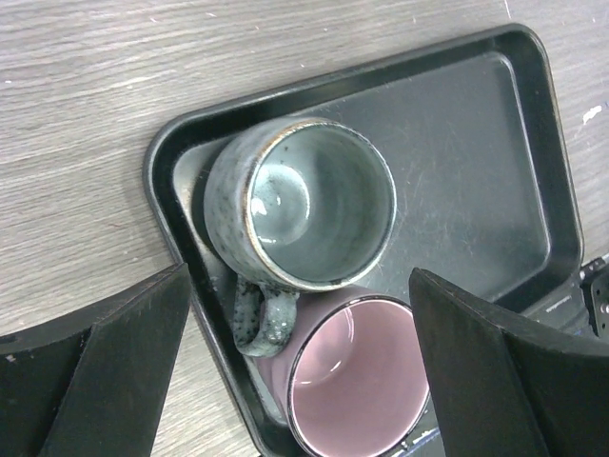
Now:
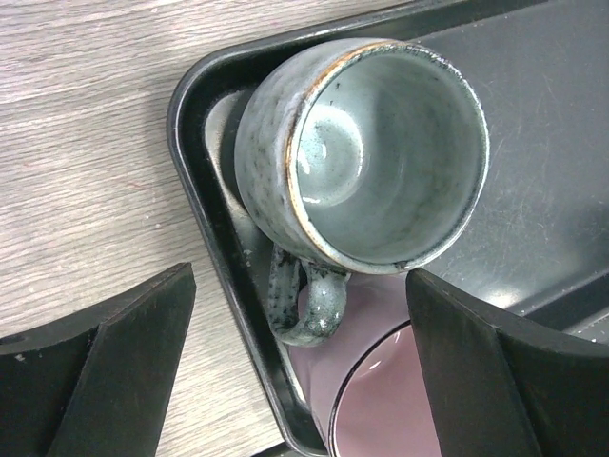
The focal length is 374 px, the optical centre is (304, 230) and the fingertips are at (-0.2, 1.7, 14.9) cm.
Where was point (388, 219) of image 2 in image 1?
[331, 252]
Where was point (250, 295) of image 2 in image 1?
[218, 316]
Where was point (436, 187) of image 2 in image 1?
[365, 224]
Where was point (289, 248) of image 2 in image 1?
[249, 275]
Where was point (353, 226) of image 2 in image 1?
[304, 260]
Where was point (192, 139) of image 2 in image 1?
[163, 184]
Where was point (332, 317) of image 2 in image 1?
[285, 327]
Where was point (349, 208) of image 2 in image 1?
[300, 246]
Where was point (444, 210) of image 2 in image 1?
[370, 241]
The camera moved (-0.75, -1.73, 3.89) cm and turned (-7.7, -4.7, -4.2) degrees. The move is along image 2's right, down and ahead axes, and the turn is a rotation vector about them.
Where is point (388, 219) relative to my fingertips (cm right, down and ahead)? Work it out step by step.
In image 1: (331, 252)
Lens distortion: small
Corrected for the turn = (331, 252) rotated by (7.7, 4.7, 4.2) degrees = (362, 205)
Disparity in x = 362 - 388 = -26 px
Pixels from centre = 362 - 304 = 58 px
Depth = (focal length × move right - pixels from centre × move ahead) / disparity = (374 × (-0.75) - 58 × 3.89) / (-26) = (-280.5 - 225.62) / (-26) = -506.12 / (-26) = 19.5 cm
Right of the camera = (x - centre x) × depth / focal length = (388 - 304) × 19.5 / 374 = 4.4 cm
Down from the camera = (y - centre y) × depth / focal length = (219 - 230) × 19.5 / 374 = -0.6 cm
Offset = (right, down, depth) - fingertips = (4.4, -0.6, 19.5) - (-0.2, 1.7, 14.9) = (4.6, -2.3, 4.6) cm
Between the fingers? no
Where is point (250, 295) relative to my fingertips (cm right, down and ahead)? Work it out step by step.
In image 1: (218, 316)
Lens distortion: small
Corrected for the turn = (218, 316) rotated by (7.7, 4.7, 4.2) degrees = (247, 258)
Disparity in y = 258 - 295 = -37 px
Pixels from centre = 258 - 230 = 28 px
Depth = (focal length × move down - pixels from centre × move ahead) / disparity = (374 × (-1.73) - 28 × 3.89) / (-37) = (-647.02 - 108.92) / (-37) = -755.94 / (-37) = 20.4 cm
Right of the camera = (x - centre x) × depth / focal length = (250 - 304) × 20.4 / 374 = -2.9 cm
Down from the camera = (y - centre y) × depth / focal length = (295 - 230) × 20.4 / 374 = 3.5 cm
Offset = (right, down, depth) - fingertips = (-2.9, 3.5, 20.4) - (-0.2, 1.7, 14.9) = (-2.7, 1.8, 5.5) cm
Between the fingers? no
